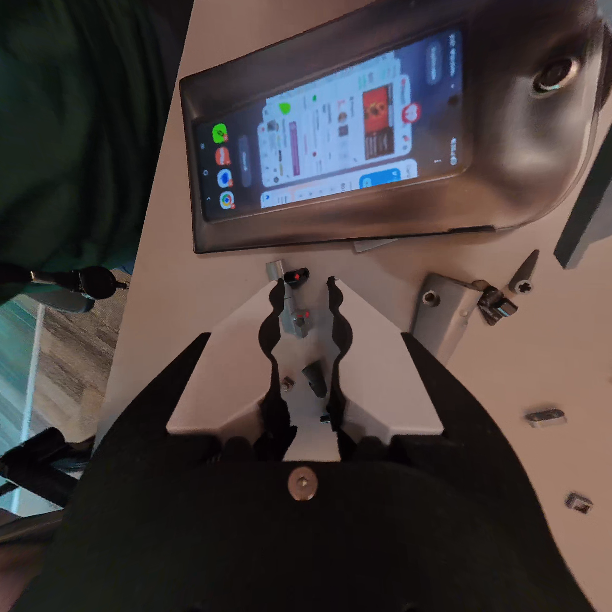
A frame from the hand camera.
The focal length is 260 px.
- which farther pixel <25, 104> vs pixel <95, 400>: pixel <95, 400>
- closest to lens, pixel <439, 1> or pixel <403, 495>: pixel <403, 495>
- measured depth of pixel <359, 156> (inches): 5.2
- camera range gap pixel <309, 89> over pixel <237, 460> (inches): 3.2
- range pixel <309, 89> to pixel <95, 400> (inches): 76.7
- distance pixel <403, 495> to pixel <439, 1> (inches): 7.3
